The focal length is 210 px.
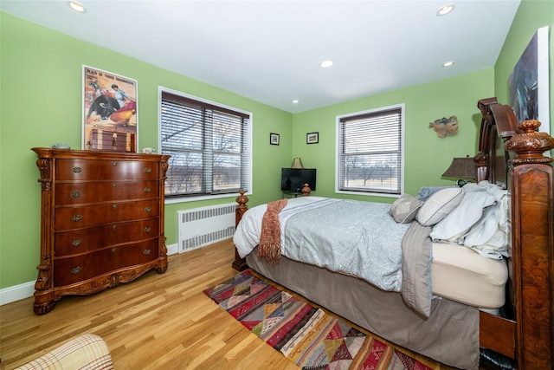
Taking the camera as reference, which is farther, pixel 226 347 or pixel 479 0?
pixel 479 0

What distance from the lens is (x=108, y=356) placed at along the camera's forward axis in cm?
76

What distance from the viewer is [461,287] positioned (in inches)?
47.5

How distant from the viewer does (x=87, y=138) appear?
222 cm

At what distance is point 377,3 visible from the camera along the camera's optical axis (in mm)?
1718

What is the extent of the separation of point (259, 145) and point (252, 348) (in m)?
3.34

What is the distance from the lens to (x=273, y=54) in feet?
8.09

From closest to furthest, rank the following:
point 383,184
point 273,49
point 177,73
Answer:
point 273,49 → point 177,73 → point 383,184

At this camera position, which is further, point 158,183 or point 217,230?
point 217,230

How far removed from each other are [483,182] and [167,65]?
3.83 meters

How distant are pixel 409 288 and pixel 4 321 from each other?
9.94 ft

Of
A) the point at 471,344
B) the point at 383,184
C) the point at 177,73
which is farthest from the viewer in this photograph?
the point at 383,184

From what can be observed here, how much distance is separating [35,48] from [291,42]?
8.10 ft

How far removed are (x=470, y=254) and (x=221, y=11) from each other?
260 cm

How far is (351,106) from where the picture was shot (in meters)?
3.92

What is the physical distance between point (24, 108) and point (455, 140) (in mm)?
4985

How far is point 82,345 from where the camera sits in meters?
0.75

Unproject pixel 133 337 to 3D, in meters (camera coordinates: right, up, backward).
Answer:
(-1.04, -1.11, -1.50)

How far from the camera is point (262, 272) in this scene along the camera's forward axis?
227 cm

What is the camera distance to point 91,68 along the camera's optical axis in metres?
2.24

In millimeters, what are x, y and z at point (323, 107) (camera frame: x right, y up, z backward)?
(970, 1614, -4320)

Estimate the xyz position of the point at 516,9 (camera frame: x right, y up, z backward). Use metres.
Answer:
(2.04, 1.50, -1.76)

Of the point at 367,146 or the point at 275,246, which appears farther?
the point at 367,146
